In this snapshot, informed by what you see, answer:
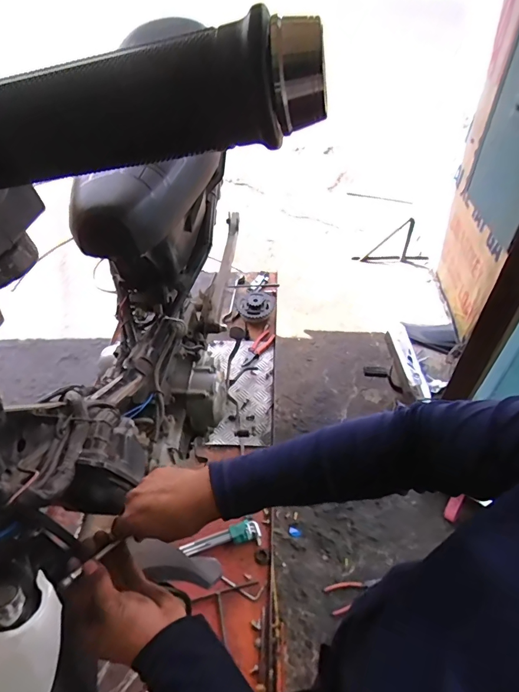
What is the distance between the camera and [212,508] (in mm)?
406

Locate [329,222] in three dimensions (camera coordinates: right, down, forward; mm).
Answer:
(481, -850, 2732)

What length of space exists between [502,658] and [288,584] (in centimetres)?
120.8

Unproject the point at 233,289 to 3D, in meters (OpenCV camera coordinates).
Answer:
(-0.104, -0.225, 1.573)

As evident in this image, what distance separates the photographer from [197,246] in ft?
2.724

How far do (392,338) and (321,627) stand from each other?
3.700ft

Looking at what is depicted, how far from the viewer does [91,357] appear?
2.028 metres

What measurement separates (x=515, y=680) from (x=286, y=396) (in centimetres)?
153.5

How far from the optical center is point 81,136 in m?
0.131

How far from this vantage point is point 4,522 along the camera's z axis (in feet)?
1.321

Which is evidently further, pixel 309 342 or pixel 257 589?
pixel 309 342

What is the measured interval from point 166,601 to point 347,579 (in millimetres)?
1084

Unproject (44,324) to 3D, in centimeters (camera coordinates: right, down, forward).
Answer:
(-115.8, -11.6, 213.8)

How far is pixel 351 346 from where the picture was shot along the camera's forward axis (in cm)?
193.1

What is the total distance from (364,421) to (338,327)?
168.0 centimetres

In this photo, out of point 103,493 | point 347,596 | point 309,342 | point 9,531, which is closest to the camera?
point 9,531

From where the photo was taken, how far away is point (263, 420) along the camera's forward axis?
3.965 feet

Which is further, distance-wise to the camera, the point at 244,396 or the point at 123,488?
the point at 244,396

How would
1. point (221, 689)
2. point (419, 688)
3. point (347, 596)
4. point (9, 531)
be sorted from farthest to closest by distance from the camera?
point (347, 596) > point (9, 531) > point (221, 689) > point (419, 688)

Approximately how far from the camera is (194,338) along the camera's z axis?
3.300ft

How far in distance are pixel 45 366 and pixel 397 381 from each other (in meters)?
1.624

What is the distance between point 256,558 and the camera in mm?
955

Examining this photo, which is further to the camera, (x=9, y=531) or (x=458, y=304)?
(x=458, y=304)
